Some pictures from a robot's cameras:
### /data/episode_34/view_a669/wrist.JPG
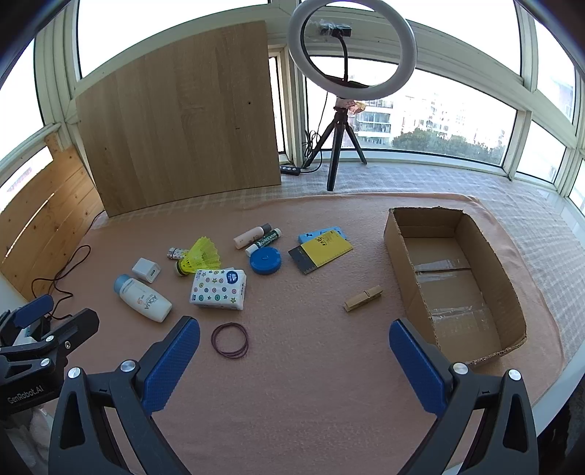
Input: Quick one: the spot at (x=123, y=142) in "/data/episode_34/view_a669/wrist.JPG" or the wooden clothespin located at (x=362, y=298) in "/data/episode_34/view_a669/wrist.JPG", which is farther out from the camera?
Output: the spot at (x=123, y=142) in "/data/episode_34/view_a669/wrist.JPG"
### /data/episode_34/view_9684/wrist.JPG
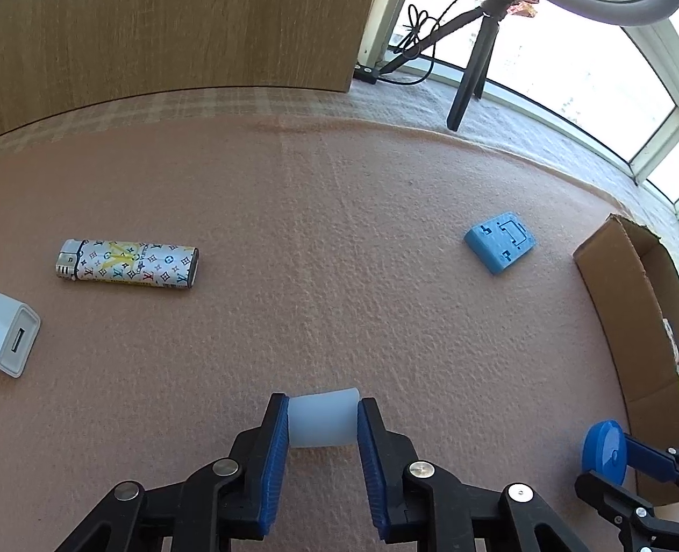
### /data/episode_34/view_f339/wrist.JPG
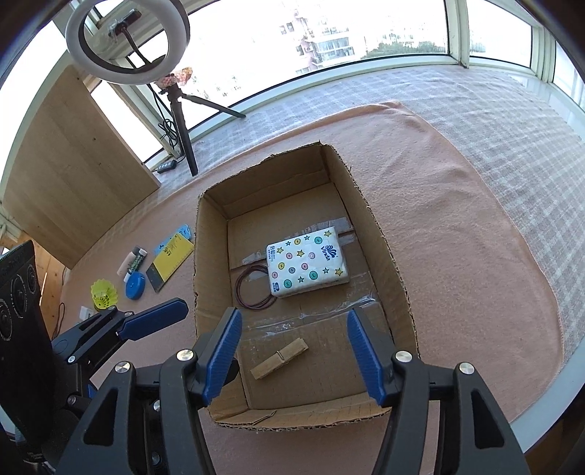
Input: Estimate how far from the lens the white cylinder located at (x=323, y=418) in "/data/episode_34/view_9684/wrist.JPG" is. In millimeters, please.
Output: 113 millimeters
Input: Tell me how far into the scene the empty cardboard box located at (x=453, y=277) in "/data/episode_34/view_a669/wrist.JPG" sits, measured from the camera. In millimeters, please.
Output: 283 millimeters
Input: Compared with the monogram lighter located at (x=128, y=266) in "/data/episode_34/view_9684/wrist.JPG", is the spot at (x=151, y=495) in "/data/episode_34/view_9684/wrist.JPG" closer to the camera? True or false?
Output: true
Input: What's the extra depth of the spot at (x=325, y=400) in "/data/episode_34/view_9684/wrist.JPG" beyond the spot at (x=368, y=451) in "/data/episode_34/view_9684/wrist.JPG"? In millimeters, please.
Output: 32 millimeters
